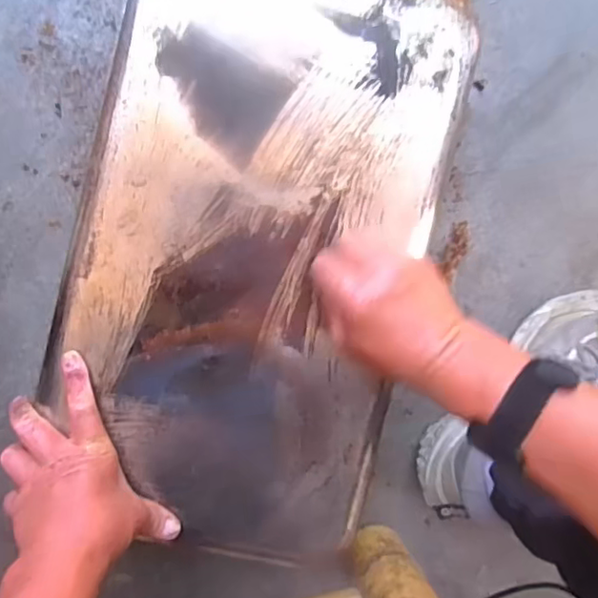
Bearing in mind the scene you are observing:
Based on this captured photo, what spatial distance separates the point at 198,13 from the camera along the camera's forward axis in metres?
0.426

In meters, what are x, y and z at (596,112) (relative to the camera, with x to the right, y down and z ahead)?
(0.332, -0.212, 0.674)

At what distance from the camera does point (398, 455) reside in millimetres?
695

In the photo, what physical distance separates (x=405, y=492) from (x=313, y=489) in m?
0.230

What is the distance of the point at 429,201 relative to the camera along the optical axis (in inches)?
19.32

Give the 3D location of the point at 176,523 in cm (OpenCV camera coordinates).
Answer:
(-10.0, 17.9, 48.6)

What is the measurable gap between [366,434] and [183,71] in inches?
13.17

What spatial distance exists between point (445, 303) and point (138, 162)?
252mm

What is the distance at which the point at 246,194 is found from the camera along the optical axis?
0.460 m

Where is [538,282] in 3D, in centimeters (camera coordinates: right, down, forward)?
(26.9, -2.1, 69.2)

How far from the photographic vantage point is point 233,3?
43.0 cm

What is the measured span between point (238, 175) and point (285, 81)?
0.271ft

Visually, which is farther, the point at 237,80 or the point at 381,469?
the point at 381,469

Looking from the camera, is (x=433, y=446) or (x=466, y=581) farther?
(x=466, y=581)

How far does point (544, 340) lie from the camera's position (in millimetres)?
640

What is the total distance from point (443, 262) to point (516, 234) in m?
0.093

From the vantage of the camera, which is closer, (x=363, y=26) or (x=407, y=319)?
(x=407, y=319)

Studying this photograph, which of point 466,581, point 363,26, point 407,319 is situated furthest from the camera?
point 466,581

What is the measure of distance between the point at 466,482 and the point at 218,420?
0.896ft

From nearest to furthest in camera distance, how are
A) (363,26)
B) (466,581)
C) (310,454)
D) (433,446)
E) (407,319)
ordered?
(407,319) < (363,26) < (310,454) < (433,446) < (466,581)

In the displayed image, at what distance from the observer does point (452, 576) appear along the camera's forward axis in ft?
2.375

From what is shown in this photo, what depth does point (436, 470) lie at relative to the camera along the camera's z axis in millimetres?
650

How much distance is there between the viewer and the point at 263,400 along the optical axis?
0.488 meters
